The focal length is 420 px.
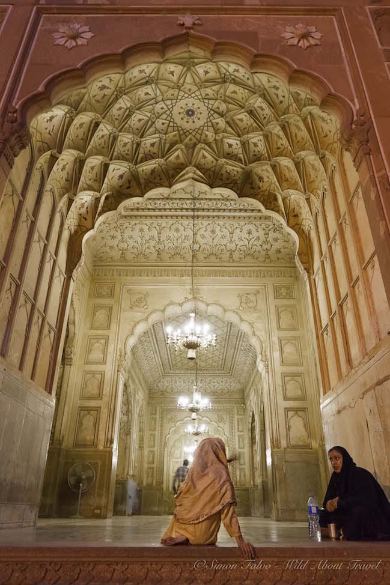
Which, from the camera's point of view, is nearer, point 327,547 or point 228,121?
point 327,547

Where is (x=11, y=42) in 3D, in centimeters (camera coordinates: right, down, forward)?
(-218, -298, 500)

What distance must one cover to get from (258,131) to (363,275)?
2.97 m

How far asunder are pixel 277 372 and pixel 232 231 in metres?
3.36

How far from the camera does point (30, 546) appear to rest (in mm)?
2744

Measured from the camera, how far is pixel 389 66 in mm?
4840

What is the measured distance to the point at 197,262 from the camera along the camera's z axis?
34.0ft

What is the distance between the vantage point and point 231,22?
5.26 meters

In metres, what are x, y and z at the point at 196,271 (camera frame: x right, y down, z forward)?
(0.04, -0.53, 10.37)

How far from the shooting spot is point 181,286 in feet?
33.7

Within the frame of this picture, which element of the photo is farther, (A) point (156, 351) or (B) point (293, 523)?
(A) point (156, 351)

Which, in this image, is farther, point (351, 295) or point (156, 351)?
point (156, 351)

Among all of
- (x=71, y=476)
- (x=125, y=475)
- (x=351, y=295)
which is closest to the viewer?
(x=351, y=295)

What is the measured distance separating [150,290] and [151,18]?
612cm

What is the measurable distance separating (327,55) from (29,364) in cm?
528

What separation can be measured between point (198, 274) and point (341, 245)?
17.5 ft

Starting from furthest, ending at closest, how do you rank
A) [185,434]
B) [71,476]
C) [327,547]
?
[185,434], [71,476], [327,547]

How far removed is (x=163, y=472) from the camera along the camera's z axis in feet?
53.9

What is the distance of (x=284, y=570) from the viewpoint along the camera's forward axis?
2596 millimetres

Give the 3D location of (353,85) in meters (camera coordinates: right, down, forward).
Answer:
(1.77, -2.32, 4.71)

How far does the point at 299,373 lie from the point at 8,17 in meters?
8.17

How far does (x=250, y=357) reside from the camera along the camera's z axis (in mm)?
13945

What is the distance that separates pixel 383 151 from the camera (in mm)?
4234
